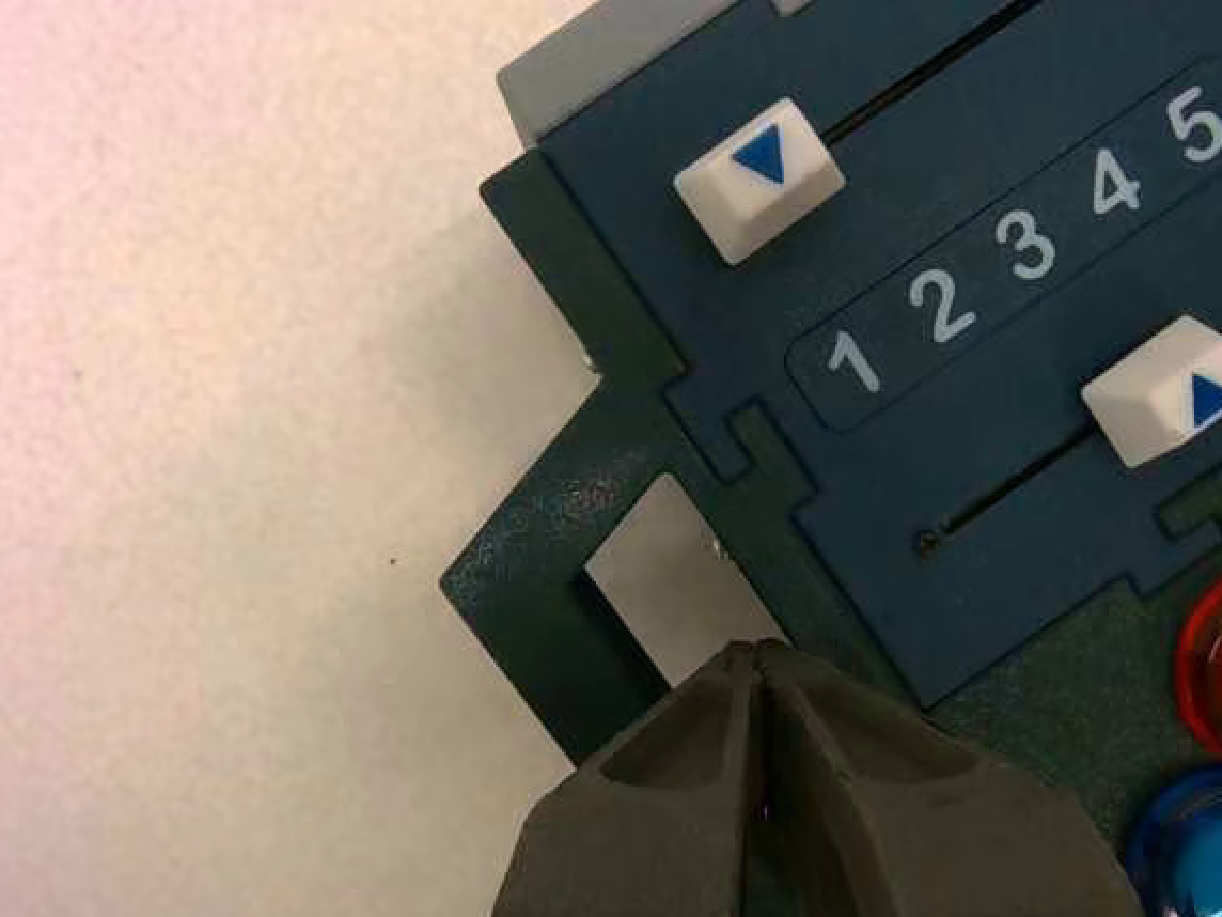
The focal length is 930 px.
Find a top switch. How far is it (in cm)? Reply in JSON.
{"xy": [757, 182], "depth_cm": 11.3}
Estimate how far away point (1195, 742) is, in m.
0.137
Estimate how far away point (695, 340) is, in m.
0.121
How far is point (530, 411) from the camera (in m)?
0.207
